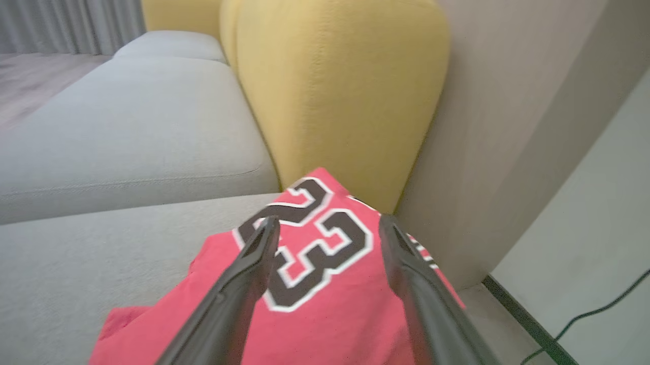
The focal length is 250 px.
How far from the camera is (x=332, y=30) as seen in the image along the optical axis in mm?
374

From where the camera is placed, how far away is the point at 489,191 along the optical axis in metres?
0.46

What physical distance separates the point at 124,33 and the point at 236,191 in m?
3.31

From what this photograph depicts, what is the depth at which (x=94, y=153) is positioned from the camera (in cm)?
43.4

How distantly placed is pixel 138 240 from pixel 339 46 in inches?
14.96

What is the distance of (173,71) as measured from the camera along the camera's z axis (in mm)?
895

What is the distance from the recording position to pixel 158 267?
0.819 feet

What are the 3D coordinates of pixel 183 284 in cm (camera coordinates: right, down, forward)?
(-11.4, 6.6, 20.0)

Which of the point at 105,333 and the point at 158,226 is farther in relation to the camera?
the point at 158,226

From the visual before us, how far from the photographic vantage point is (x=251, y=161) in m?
0.53

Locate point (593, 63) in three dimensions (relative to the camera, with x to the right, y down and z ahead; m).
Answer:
(0.382, -0.199, 0.333)

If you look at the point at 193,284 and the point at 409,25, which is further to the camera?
the point at 409,25

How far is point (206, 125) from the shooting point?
22.90 inches

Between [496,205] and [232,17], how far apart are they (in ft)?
4.83

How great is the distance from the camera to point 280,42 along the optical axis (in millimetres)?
493

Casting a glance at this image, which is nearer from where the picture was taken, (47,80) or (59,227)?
(59,227)

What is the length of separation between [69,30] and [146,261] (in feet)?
11.90

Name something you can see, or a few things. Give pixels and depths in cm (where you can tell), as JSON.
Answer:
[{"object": "beige wall panel", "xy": [497, 127], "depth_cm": 43.3}, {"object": "black cable", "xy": [592, 313]}, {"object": "garment", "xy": [325, 303]}]
